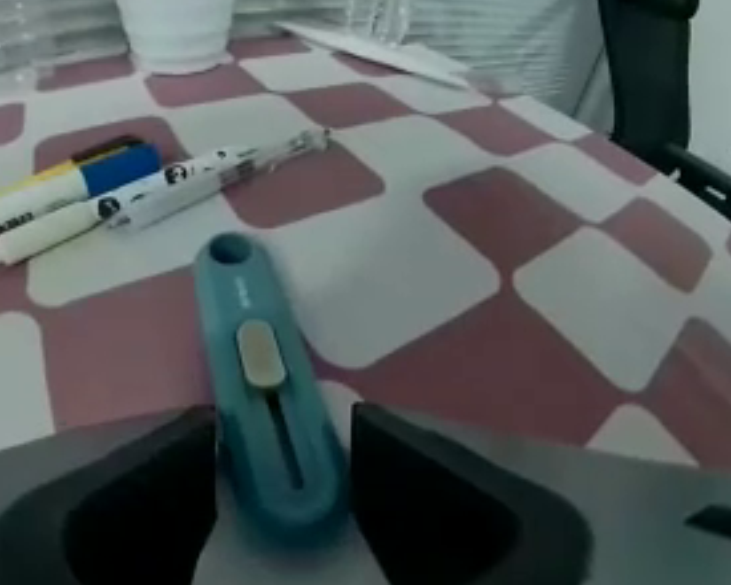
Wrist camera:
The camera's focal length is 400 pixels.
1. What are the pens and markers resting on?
They are resting on a table with a checked covering.
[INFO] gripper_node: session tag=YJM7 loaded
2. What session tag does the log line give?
YJM7
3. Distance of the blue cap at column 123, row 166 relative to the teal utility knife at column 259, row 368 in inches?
5.0 inches
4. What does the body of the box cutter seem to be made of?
It seems to be made of plastic.
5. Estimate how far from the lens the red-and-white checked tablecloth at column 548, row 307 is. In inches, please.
7.0 inches
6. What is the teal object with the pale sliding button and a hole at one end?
It is a utility knife.
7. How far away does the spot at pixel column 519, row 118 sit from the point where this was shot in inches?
12.4 inches
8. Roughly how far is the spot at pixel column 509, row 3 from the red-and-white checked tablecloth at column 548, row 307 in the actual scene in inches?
32.4 inches
